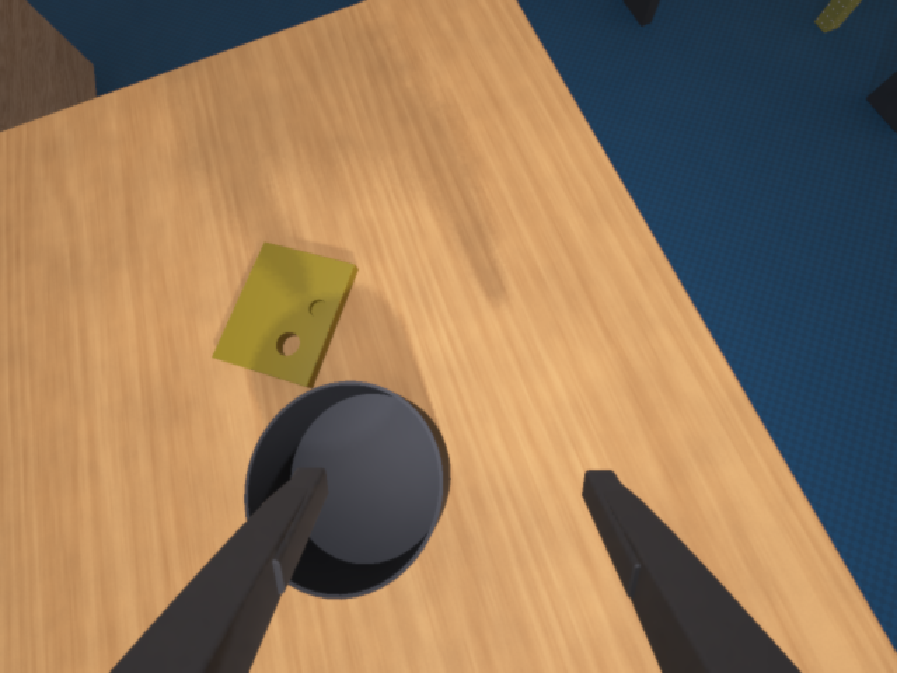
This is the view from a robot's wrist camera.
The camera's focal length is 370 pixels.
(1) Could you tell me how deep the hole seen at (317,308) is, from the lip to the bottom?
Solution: 3 mm.
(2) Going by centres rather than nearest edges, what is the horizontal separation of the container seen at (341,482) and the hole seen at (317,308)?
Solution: 100 mm.
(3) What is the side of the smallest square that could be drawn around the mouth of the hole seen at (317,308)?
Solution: 11 mm.
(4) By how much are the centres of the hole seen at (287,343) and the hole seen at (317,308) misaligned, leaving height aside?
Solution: 27 mm.
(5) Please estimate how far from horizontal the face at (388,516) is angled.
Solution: 0°.
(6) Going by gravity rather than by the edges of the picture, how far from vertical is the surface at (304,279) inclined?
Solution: 90°.
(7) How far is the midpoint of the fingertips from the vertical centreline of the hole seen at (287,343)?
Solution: 123 mm.
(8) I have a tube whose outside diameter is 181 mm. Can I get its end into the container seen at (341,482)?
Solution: No.
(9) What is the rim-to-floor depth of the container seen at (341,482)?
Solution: 38 mm.
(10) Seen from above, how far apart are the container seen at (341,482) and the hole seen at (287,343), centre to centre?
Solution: 88 mm.
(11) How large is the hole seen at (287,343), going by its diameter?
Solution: 14 mm.
